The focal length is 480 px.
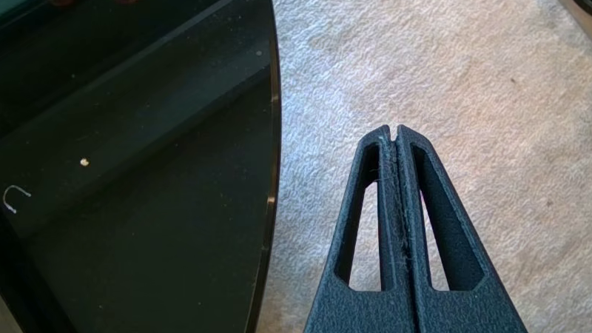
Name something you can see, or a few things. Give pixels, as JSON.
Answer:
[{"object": "black glass table", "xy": [122, 176]}]

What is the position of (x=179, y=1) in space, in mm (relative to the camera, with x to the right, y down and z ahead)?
(-66, -94, 284)

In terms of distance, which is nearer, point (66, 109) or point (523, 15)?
point (66, 109)

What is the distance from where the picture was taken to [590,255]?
648 mm

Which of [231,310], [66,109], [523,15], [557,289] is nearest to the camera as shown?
[231,310]

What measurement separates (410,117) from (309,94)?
6.07 inches

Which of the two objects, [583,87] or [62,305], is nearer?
[62,305]

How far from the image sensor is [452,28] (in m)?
0.731

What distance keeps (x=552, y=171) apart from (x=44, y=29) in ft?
2.138

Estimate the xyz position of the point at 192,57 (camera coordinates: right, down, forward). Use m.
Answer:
(-0.057, -0.060, 0.276)

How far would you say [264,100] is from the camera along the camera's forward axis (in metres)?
0.264

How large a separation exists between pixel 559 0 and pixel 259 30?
2.159 feet

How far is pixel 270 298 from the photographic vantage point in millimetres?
678

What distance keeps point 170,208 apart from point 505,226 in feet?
1.803

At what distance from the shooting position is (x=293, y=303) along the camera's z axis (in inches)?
26.69

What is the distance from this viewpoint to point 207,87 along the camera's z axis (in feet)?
0.888

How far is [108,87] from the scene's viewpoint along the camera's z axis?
27.9 cm

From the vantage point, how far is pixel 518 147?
68.7 cm
